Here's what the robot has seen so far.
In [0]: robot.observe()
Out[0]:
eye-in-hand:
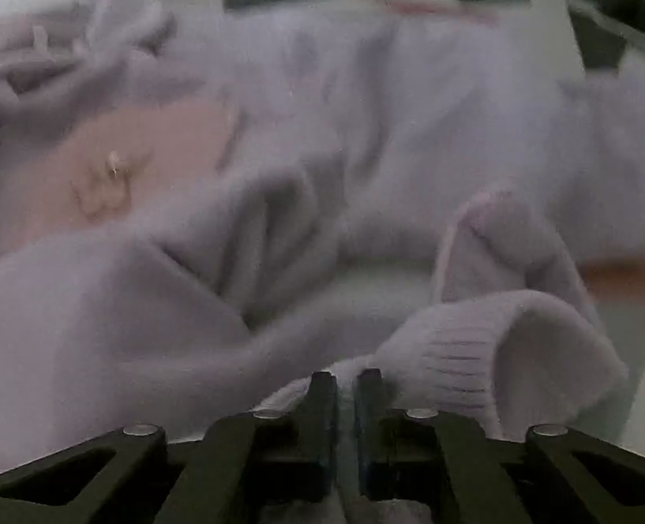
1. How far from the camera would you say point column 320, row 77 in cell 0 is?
The camera is 30.2 cm from point column 320, row 77 in cell 0.
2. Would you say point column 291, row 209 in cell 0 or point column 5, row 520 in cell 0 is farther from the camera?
That would be point column 291, row 209 in cell 0.
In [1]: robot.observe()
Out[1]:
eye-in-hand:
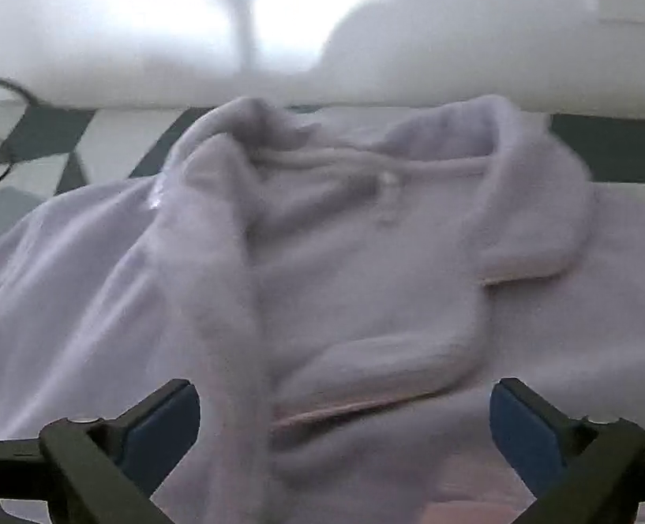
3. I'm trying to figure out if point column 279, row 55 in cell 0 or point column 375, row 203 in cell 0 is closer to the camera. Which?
Point column 375, row 203 in cell 0 is closer.
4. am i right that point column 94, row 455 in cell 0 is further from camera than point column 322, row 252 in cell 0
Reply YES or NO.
NO
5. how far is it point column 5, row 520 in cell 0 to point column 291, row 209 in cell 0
It comes to 18.0 cm.
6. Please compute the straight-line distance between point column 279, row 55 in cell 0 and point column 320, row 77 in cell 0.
Best guess: 4.6 cm.
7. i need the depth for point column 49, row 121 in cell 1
The camera is 44.7 cm from point column 49, row 121 in cell 1.
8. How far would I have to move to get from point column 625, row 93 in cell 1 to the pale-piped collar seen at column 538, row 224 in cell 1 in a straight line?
Around 16.0 cm.
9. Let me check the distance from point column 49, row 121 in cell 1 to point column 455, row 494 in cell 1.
42.8 cm
